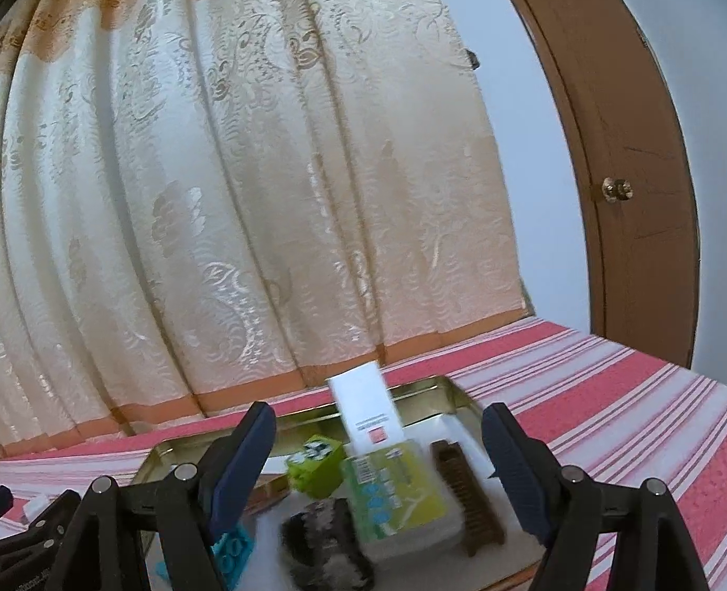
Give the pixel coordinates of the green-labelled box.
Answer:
(400,493)

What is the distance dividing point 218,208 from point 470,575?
409 mm

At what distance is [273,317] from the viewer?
1.276ft

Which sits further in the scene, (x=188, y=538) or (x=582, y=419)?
(x=582, y=419)

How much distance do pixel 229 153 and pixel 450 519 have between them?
45.0 centimetres

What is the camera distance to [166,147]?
0.31m

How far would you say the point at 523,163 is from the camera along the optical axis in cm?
51.4

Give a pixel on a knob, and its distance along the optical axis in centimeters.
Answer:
(617,189), 53.4 centimeters

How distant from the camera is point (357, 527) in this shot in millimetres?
131

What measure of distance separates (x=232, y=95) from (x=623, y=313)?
3.070 feet

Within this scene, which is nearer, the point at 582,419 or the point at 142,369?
the point at 582,419

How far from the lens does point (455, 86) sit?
1.191ft

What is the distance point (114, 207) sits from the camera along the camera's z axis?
31.1 cm

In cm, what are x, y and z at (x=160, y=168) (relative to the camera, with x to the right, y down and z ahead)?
(-25.2, -16.1, 31.9)

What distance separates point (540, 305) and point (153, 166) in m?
0.68

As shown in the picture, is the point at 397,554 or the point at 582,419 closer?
the point at 397,554

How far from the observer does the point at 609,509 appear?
5.0 cm

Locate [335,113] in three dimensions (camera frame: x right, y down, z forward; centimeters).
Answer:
(-3.7, -23.0, 35.9)

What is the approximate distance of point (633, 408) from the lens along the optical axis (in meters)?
0.20
